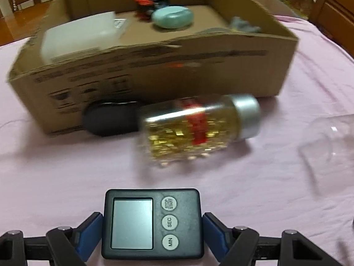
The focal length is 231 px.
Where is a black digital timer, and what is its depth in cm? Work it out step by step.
Pixel: (152, 223)
Edge pixels: (104, 224), (202, 224)
Apparent size = 202 - 104 = 98 px
Physical size ≈ 6.3 cm
Depth = focal length * physical size / apparent size = 231 * 6.3 / 98 = 14.8 cm
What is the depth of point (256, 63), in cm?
17.5
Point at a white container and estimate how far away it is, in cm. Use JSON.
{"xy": [78, 36], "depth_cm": 20.5}
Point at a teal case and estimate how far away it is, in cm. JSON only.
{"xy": [173, 16], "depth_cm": 26.5}
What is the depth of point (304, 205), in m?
0.162
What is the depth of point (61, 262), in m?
0.072
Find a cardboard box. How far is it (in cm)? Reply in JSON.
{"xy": [156, 78], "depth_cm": 17.8}
